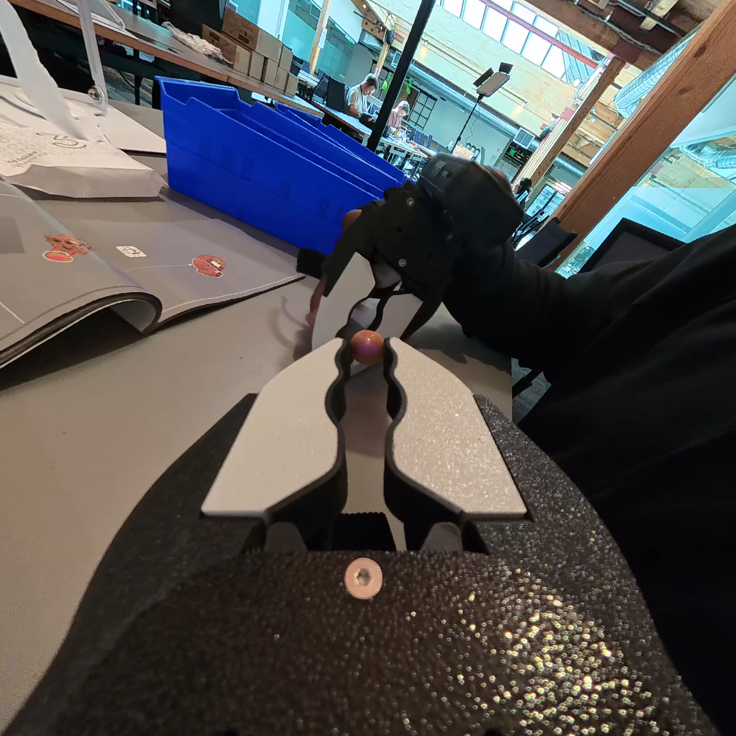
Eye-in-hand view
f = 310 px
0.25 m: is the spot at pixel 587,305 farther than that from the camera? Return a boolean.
True
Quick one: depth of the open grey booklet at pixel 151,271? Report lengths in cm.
24.7 cm.
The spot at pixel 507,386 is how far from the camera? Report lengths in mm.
398 mm.
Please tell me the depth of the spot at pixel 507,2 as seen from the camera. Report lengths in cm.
463.2 cm.
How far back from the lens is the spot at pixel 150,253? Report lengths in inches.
10.4 in.
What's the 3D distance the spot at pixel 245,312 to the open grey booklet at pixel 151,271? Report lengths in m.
0.075 m.
